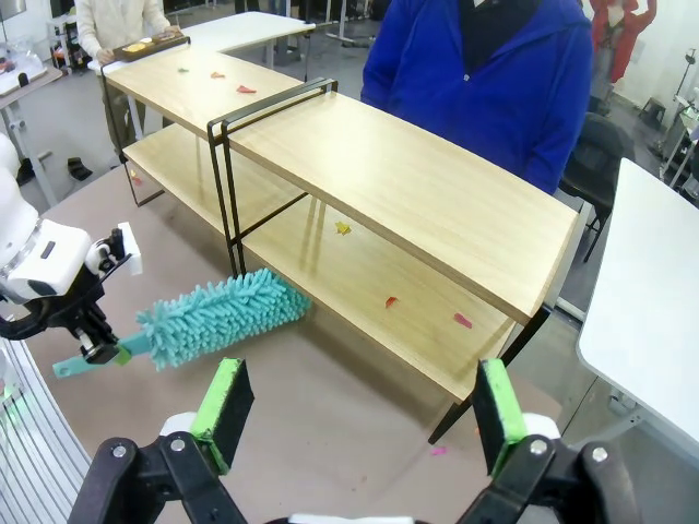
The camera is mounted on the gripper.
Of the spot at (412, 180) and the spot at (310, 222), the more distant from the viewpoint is the spot at (310, 222).
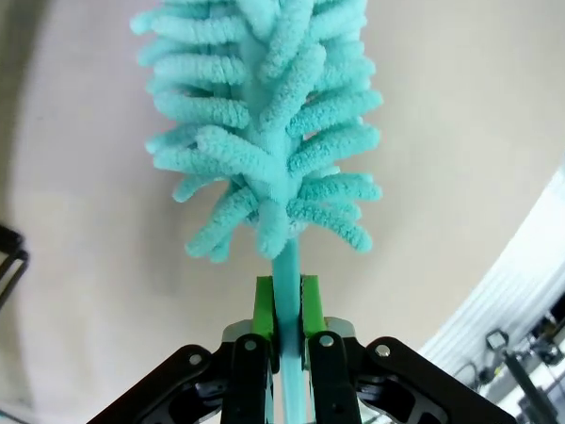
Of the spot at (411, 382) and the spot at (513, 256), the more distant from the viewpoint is the spot at (513, 256).
